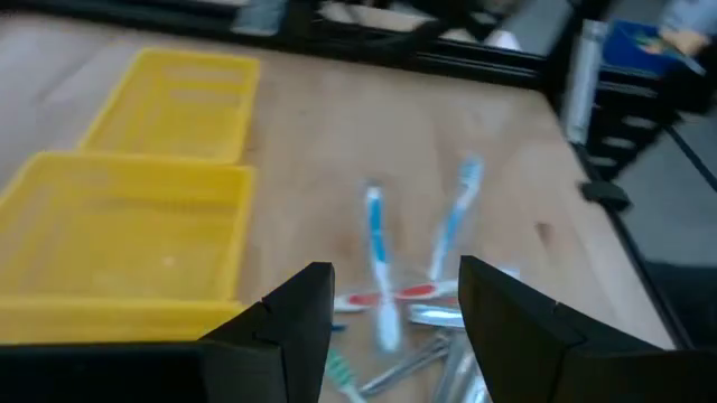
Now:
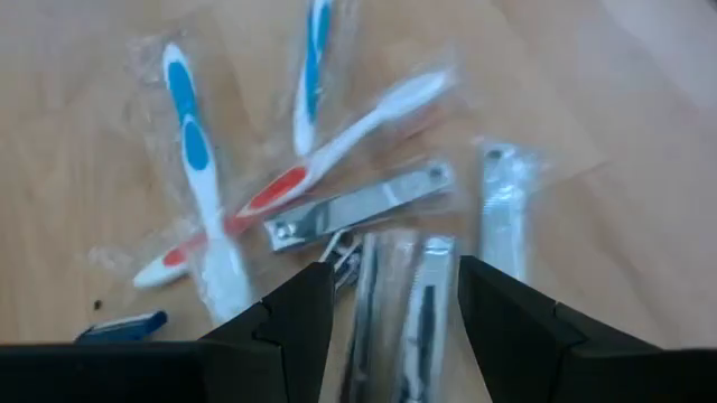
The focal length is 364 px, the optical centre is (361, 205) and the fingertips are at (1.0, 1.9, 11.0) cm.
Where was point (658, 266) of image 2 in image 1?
out of view
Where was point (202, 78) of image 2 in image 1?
[387, 212]
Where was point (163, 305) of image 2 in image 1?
[346, 321]
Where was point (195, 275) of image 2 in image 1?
[369, 314]
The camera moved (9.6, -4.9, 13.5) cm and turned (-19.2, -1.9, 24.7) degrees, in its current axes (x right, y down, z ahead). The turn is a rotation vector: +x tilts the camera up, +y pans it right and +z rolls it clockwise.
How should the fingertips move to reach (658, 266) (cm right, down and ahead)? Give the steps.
Same point in image 1: out of view, so can't triangulate
Depth ≈ 13.9 cm
Right of the camera ≈ 11.5 cm
Down from the camera ≈ 2.4 cm
From the fingertips = (right, down, depth) - fingertips = (11.5, 2.4, 13.9) - (1.0, 1.9, 11.0) = (10.5, 0.5, 2.9) cm
Between the fingers? no
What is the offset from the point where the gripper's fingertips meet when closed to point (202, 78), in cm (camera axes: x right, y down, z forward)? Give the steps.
Same point in image 1: (387, 212)
Lens distortion: small
With the camera's turn undone = (387, 212) rotated by (19.2, 1.9, -24.7) degrees = (374, 75)
Parallax in x = 374 - 202 = 172 px
Pixels from centre = 374 - 361 = 13 px
Depth = (focal length · move right - pixels from centre · move ahead) / parallax = (364 · 9.6 - 13 · 13.5) / 172 = (3494.4 - 175.5) / 172 = 3318.9 / 172 = 19.3 cm
Right of the camera = (x - centre x) · depth / focal length = (202 - 361) · 19.3 / 364 = -8.4 cm
Down from the camera = (y - centre y) · depth / focal length = (78 - 205) · 19.3 / 364 = -6.7 cm
From the fingertips = (right, down, depth) - fingertips = (-8.4, -6.7, 19.3) - (1.0, 1.9, 11.0) = (-9.4, -8.6, 8.3) cm
Between the fingers? no
